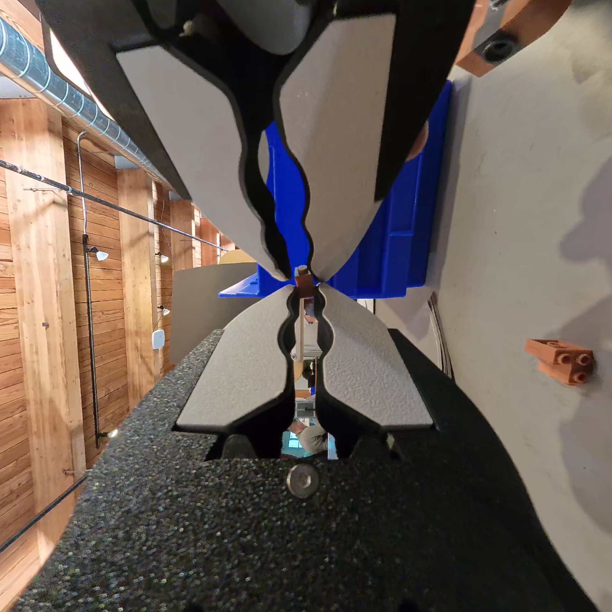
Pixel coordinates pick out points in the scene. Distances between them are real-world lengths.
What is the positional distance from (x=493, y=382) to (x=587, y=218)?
4.26 inches

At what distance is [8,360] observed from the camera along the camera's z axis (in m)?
2.12

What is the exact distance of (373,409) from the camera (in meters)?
0.07

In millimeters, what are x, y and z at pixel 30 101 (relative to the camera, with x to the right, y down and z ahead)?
(-2221, -1646, 2067)

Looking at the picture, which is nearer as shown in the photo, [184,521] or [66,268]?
[184,521]

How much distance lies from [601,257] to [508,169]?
0.275 feet

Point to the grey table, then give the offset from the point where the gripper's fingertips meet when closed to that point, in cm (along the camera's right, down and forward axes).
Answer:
(529,198), offset (12.9, -5.2, 0.3)

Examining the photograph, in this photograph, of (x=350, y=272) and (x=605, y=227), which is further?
(x=350, y=272)

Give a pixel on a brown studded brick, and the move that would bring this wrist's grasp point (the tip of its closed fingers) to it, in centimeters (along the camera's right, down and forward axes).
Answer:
(559, 360), offset (11.3, 3.4, -3.1)

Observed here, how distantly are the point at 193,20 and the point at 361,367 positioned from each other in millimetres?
104

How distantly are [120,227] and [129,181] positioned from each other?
0.60m

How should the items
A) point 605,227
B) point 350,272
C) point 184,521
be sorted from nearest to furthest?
point 184,521 < point 605,227 < point 350,272

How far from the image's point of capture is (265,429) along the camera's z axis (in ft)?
0.23

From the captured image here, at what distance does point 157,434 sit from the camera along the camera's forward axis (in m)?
0.06

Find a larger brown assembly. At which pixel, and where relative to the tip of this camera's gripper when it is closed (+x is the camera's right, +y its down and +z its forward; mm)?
(503, 40), offset (80, -97, -41)

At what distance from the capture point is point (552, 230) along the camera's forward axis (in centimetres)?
13.2

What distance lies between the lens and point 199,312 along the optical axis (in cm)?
72.5

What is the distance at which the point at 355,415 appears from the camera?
66 mm

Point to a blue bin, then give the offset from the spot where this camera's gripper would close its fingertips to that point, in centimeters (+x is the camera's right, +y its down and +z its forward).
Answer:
(397, 231), offset (8.8, -6.1, 10.1)

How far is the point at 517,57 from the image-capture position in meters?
0.16

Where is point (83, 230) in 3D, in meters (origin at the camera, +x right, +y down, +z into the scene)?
(-2.412, -0.820, 2.781)
